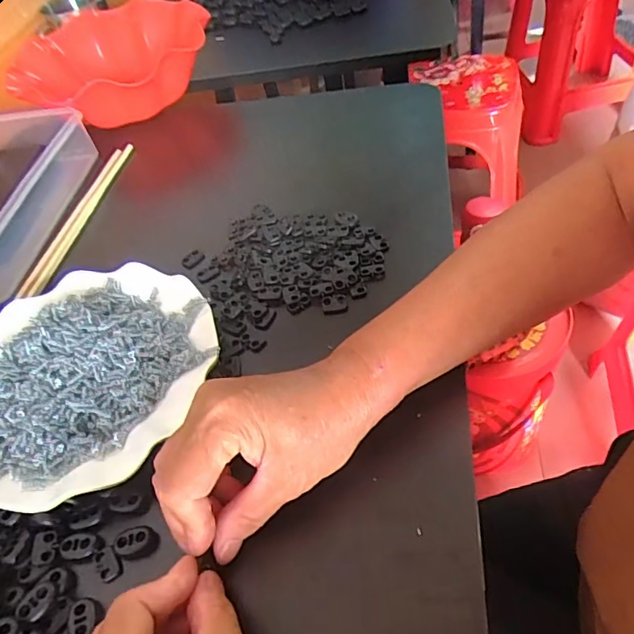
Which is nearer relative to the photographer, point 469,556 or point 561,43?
point 469,556

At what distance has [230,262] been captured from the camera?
0.43m

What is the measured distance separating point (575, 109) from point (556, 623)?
1.62 meters

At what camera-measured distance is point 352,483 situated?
28.8 cm

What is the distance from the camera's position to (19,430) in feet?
1.08

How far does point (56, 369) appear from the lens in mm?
353

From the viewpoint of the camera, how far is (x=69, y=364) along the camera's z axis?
354 mm

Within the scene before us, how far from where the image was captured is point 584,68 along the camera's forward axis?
1.81m

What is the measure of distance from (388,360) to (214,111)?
466mm

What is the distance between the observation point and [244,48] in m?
0.77

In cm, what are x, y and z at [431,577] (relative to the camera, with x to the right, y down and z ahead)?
(5.6, 12.8, 25.2)

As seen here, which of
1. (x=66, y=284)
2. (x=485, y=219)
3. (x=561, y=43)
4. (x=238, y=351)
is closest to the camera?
(x=238, y=351)

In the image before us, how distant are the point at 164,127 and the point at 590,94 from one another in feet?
4.75

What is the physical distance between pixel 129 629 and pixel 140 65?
2.275ft

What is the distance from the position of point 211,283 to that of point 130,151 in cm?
26.4

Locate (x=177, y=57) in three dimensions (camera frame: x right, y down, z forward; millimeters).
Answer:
(-150, -279, 591)

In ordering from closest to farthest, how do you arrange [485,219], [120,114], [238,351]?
[238,351] → [120,114] → [485,219]

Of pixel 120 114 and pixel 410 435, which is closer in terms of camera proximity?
pixel 410 435

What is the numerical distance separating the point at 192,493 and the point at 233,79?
1.918 feet

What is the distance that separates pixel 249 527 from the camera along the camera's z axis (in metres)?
0.27

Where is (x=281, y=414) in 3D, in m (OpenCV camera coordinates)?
(-0.017, 0.047, 0.255)

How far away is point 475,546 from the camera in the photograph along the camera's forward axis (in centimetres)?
25.5

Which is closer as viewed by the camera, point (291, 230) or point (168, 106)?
point (291, 230)
